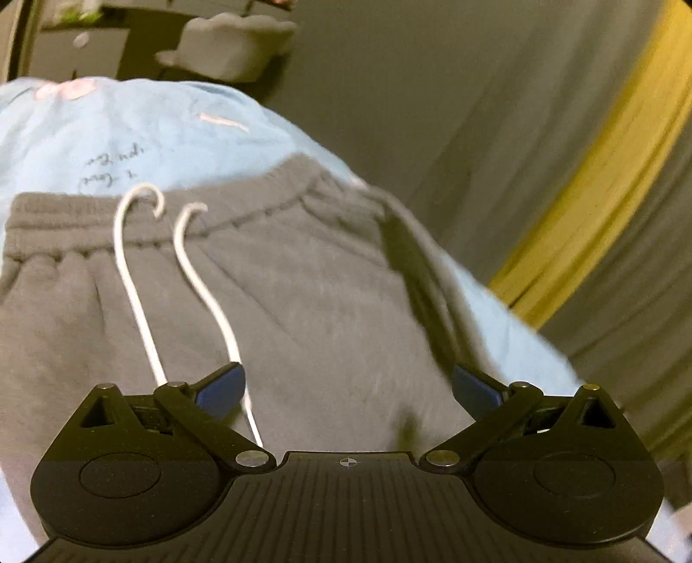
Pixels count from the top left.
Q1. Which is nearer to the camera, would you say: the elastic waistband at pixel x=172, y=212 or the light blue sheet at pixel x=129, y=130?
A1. elastic waistband

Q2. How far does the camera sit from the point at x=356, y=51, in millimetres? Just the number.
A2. 1070

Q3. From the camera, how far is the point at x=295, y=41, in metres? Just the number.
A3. 1.217

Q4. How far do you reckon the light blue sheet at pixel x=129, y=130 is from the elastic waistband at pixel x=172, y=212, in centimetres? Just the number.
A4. 20.0

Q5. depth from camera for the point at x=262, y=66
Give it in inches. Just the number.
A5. 45.6

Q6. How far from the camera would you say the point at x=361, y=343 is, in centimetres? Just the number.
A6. 20.5

